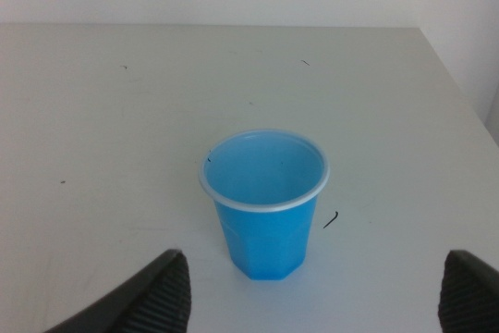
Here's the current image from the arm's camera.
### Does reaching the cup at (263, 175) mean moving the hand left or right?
Left.

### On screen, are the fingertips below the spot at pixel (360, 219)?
Yes.

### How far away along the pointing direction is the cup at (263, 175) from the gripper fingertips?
Approximately 15.8 centimeters.

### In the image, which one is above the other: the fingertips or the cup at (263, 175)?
The cup at (263, 175).

